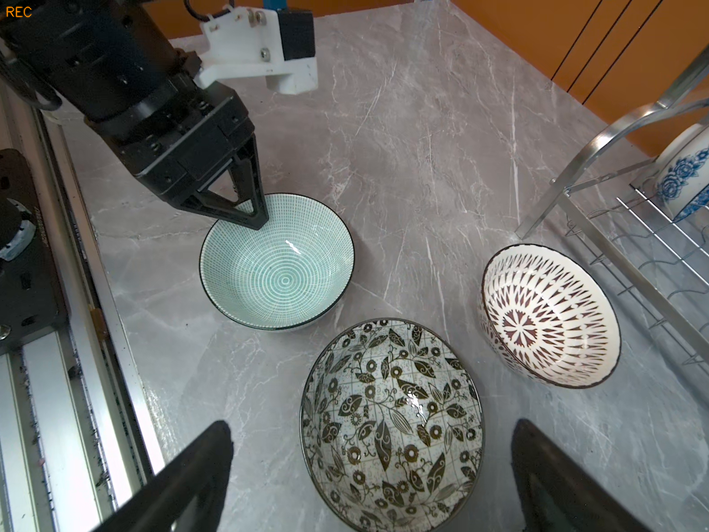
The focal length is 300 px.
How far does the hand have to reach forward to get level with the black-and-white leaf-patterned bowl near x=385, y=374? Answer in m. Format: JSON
{"estimate_m": 0.121}

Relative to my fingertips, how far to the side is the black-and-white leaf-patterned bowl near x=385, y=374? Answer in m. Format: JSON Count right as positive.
{"right_m": 0.009}

